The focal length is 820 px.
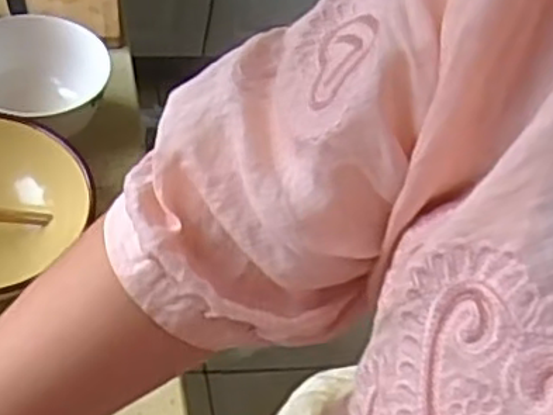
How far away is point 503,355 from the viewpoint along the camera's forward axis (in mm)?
244

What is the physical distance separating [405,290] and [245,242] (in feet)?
0.28

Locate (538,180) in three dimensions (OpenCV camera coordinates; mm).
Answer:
(66, -8, 234)

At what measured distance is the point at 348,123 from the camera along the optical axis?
0.28 metres

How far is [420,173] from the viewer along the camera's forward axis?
11.16 inches

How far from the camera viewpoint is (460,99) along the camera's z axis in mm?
258

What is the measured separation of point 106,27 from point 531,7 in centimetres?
65.4

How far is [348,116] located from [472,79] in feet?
0.14

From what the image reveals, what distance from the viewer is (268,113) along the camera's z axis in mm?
329

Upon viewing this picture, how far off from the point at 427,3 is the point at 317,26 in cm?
6.0

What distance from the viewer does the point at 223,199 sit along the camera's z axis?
329mm

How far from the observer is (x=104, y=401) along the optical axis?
36.9cm

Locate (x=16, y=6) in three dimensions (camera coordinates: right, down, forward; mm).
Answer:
(-279, -217, 834)

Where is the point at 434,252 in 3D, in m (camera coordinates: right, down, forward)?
(0.044, 0.012, 0.257)

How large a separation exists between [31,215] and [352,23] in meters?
0.42

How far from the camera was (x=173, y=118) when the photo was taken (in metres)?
0.33

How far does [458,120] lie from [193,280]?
4.85 inches

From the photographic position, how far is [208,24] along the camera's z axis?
6.678 feet
